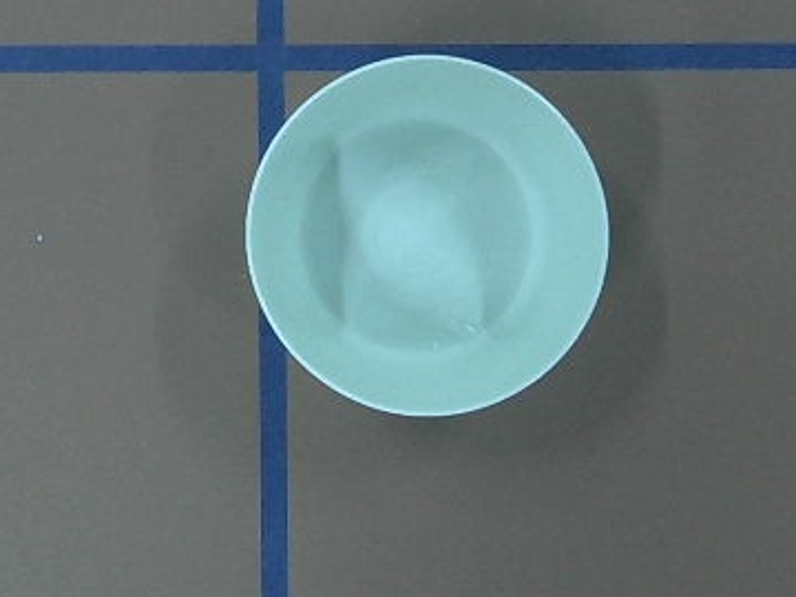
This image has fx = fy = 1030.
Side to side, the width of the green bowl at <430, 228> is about 12 cm.
